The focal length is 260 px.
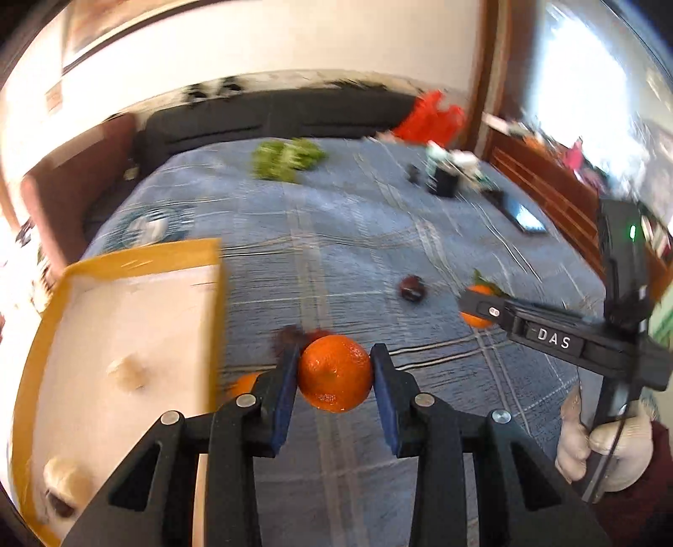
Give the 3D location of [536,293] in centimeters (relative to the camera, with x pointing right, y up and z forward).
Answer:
(25.0, -1.3, 25.0)

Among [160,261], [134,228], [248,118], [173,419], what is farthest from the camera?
[248,118]

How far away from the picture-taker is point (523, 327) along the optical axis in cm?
11.3

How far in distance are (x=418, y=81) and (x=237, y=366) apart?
1.880 meters

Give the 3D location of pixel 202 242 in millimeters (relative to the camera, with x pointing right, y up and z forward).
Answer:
(-132, 40, 231)

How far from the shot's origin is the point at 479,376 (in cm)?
18.9

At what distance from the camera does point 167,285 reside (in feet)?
0.774

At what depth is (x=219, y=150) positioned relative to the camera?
1.711 feet

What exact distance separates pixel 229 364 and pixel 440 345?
180 mm

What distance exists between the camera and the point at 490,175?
52.7cm

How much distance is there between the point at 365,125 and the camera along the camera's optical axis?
1.262m

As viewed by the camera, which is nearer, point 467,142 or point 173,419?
point 173,419

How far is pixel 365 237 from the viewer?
312 millimetres

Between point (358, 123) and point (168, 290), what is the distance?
1.394m

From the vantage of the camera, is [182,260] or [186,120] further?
[186,120]

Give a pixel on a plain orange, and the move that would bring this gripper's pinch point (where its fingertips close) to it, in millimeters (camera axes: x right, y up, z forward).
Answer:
[335,373], offset (0, -3, -26)

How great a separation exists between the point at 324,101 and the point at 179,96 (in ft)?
3.051

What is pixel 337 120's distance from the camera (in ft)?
4.032
